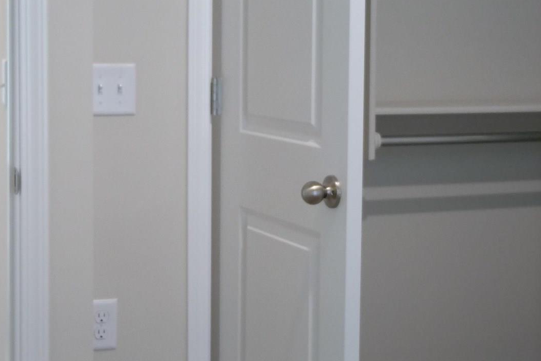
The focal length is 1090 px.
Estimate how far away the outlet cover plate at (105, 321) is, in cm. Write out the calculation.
Opposite edges: (105, 299), (105, 350)
True span ≈ 12.0 cm
Span in pixels = 350 − 299 = 51 px
Depth = focal length × true span / span in pixels = 1090 × 12.0 / 51 = 256.5 cm
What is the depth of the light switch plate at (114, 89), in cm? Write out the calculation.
Opposite edges: (114, 63), (114, 116)
True span ≈ 12.2 cm
Span in pixels = 116 − 63 = 53 px
Depth = focal length × true span / span in pixels = 1090 × 12.2 / 53 = 250.9 cm
